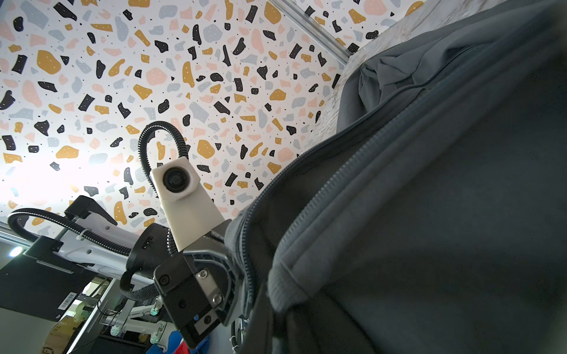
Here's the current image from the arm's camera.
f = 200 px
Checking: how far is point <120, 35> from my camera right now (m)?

Approximately 0.614 m.

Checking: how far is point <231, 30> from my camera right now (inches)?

Approximately 26.5 in.

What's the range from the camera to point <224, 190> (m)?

Close to 0.740 m.

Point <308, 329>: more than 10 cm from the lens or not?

no

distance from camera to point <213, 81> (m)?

0.689 m or so.

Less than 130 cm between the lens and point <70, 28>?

yes

